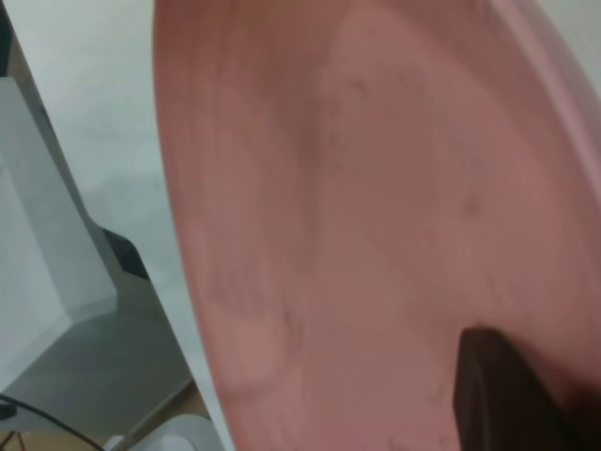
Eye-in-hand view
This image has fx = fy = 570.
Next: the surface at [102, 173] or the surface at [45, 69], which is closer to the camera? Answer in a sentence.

I'd say the surface at [102, 173].

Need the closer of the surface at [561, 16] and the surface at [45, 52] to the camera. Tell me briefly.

Looks like the surface at [561, 16].

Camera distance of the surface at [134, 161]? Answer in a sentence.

I'd estimate 43.7 cm.

